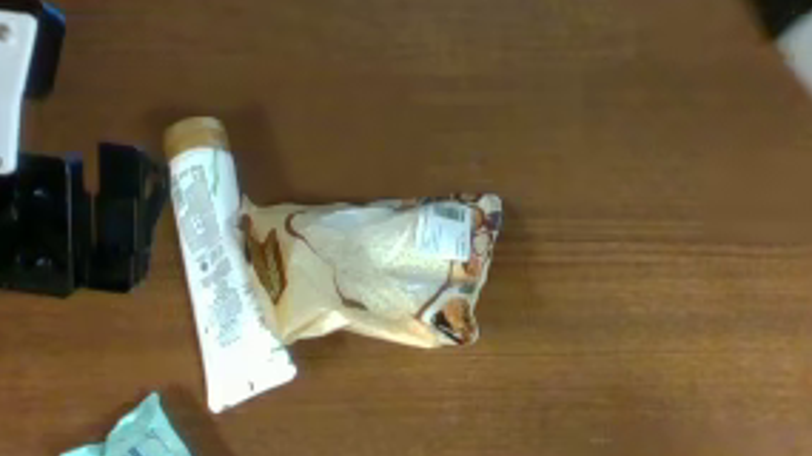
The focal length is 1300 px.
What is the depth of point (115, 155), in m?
0.581
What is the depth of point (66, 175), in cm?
55.9
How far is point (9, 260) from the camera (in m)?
0.568
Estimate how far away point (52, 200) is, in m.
0.564
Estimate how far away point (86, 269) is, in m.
0.586
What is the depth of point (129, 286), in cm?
58.8
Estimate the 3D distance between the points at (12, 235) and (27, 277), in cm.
2.4
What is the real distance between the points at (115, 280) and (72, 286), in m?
0.023
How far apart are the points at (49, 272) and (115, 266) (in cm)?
2.9
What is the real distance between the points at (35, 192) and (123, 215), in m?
0.039
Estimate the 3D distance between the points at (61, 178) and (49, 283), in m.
0.049
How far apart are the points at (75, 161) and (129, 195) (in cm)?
2.9
